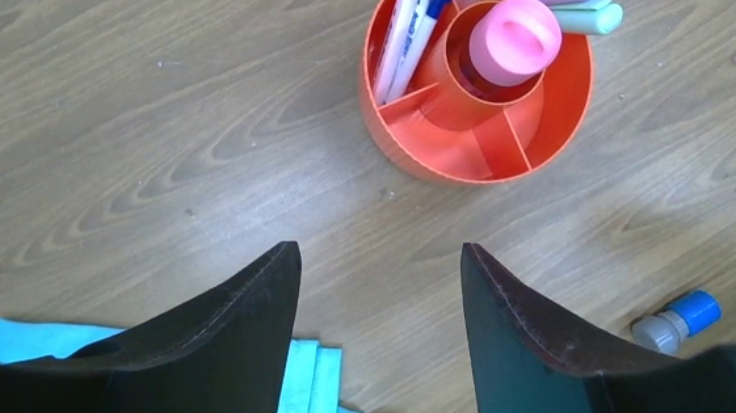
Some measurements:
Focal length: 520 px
Q: I'm curious how wide the pink tube at (516, 39) is.
A: roughly 4.2 cm
